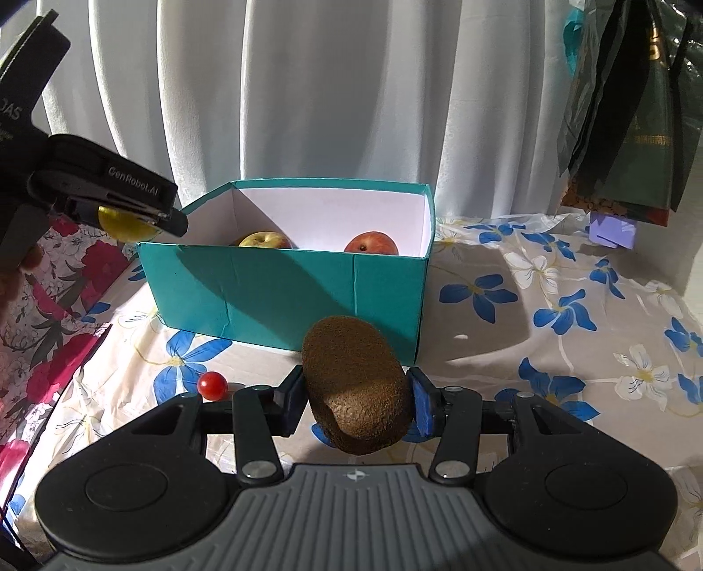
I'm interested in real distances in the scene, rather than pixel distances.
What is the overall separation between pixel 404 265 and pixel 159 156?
54.9cm

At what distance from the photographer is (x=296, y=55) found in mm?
401

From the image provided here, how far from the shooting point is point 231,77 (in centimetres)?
41.7

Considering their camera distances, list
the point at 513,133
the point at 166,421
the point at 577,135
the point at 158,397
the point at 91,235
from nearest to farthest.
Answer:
the point at 166,421 → the point at 158,397 → the point at 577,135 → the point at 91,235 → the point at 513,133

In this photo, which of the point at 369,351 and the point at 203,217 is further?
the point at 203,217

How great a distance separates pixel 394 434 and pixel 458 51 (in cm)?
55.4

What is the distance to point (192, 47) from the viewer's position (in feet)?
1.188

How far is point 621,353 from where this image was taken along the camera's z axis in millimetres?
280

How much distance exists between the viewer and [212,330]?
12.54 inches

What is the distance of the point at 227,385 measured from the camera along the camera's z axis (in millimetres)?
271

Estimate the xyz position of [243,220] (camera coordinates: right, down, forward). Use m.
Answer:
(-0.171, -0.114, 0.472)

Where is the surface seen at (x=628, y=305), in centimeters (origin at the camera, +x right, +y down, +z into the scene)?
(39.5, 1.5, 35.1)

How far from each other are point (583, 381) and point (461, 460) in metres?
0.286

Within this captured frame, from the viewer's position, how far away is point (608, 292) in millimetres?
375

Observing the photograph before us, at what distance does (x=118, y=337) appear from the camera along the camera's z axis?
31.9 cm

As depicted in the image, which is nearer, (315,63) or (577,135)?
(577,135)

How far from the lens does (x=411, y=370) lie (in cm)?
12.8

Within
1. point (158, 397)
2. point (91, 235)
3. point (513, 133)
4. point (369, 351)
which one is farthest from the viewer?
point (513, 133)

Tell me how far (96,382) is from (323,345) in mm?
299

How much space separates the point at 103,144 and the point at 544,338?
81.6 centimetres

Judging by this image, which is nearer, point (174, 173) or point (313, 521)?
point (313, 521)

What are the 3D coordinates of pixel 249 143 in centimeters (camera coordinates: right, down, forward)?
(-17.1, -24.5, 47.1)

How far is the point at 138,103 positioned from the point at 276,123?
0.931 ft
